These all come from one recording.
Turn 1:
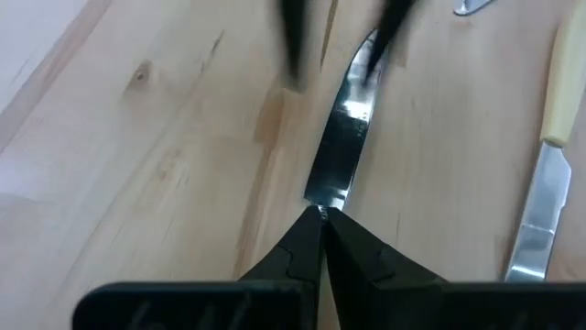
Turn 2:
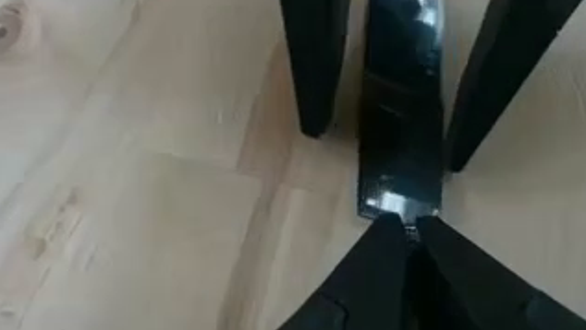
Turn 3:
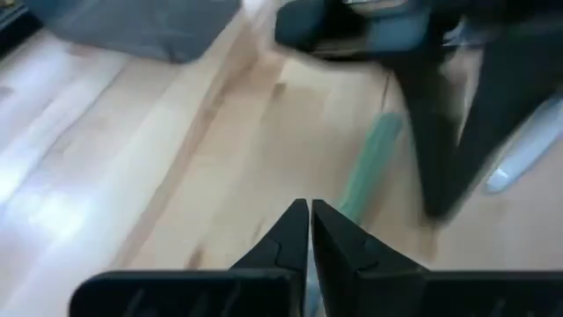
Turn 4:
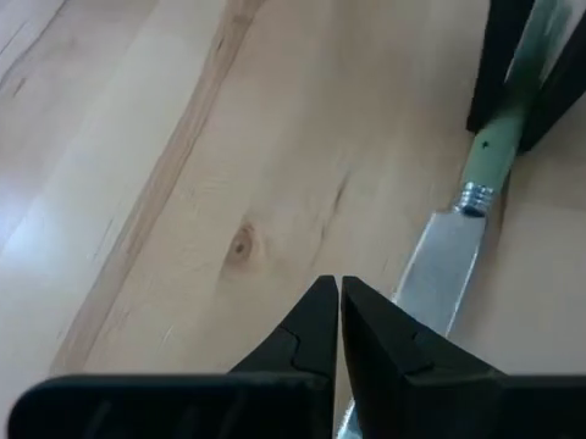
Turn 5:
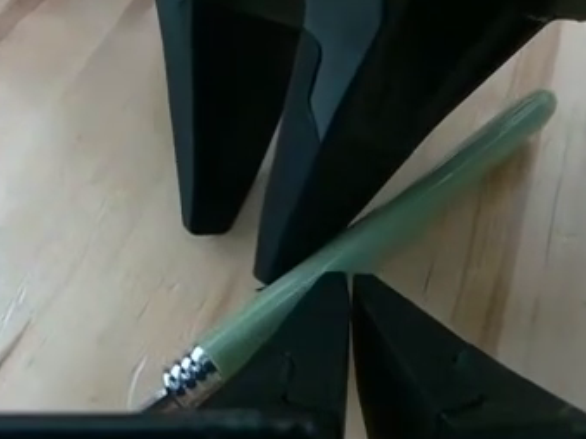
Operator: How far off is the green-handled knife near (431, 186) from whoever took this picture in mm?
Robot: 116 mm
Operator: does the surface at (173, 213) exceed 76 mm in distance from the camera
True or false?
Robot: True
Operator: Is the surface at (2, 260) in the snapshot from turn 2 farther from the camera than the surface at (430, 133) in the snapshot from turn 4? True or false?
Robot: False
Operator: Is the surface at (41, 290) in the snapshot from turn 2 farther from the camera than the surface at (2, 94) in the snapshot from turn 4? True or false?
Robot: False
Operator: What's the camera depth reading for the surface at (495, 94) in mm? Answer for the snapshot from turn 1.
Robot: 153 mm
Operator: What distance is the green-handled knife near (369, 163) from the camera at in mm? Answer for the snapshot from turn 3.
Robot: 188 mm
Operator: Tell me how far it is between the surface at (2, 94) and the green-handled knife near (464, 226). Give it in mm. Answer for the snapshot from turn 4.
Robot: 214 mm
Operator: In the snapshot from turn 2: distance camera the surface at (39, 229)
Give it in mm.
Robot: 117 mm
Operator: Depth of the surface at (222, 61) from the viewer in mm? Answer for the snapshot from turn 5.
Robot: 111 mm
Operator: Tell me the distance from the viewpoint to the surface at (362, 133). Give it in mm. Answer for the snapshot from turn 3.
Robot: 202 mm
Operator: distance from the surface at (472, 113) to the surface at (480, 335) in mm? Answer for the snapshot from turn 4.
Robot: 78 mm
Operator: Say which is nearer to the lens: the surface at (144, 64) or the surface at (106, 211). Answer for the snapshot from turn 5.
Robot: The surface at (106, 211)
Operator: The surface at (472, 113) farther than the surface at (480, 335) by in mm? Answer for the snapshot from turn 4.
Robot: 24 mm
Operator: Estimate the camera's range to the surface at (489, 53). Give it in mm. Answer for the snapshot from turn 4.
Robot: 129 mm
